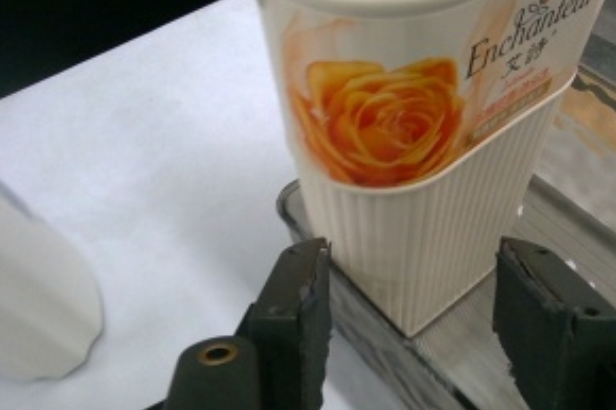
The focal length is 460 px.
### Give the depth of the orange rose label at [379, 115] relative to the camera. Report lengths in mm. No need to be exact.
99 millimetres.

### Could you tell me whether the orange rose label at [379, 115] would fit into a gap 64 millimetres wide?
Yes.

